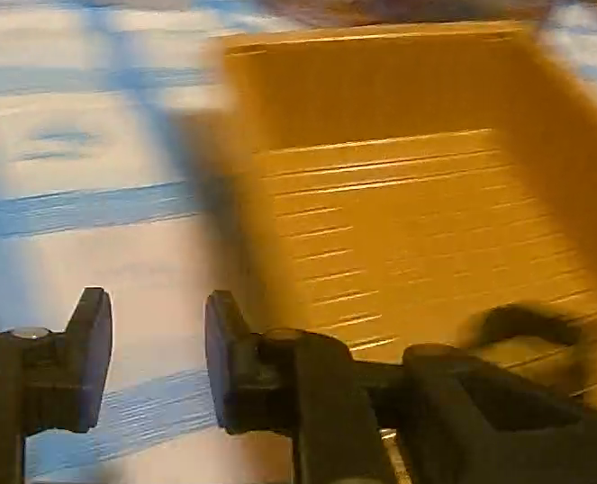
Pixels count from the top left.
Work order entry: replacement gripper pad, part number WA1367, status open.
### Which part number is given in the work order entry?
The part number is WA1367.

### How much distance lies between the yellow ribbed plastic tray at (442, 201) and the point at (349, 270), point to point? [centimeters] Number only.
8.2

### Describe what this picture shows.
A dark open gripper is over a white and blue striped cloth, beside an orange-yellow plastic tray with raised ridges on its bottom, and the view is blurred.

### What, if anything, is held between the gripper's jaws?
Nothing is held between the jaws, which are open.

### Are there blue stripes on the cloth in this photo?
Yes, the pale cloth has blue stripes.

